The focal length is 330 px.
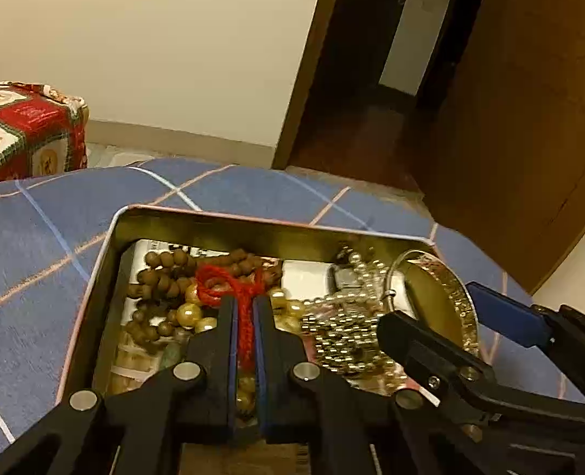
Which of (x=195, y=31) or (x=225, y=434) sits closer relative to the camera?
(x=225, y=434)

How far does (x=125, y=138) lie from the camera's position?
1233mm

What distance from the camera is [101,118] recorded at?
114.8 cm

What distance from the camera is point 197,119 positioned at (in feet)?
4.058

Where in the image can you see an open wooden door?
[563,62]

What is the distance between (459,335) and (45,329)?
8.68 inches

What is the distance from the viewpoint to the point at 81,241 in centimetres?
18.1

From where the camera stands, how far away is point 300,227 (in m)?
0.190

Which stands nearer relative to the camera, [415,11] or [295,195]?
[295,195]

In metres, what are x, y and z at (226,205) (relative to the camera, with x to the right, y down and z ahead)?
(-0.048, -0.023, 0.241)

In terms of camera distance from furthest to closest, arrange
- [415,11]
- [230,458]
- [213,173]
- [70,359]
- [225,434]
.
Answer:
[415,11]
[213,173]
[230,458]
[70,359]
[225,434]

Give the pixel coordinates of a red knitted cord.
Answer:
(231, 287)

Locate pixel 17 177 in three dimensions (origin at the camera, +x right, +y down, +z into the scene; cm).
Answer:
(-28.3, -6.0, 25.7)

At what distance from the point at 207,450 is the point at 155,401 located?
88 millimetres

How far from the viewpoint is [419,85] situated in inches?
110.82

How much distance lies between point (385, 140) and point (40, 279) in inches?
86.36

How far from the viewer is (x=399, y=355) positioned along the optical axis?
0.121 meters

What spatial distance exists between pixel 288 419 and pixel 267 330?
3.3 centimetres

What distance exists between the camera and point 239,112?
124.3 centimetres

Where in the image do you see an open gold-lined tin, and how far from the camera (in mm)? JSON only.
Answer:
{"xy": [183, 222], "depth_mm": 176}
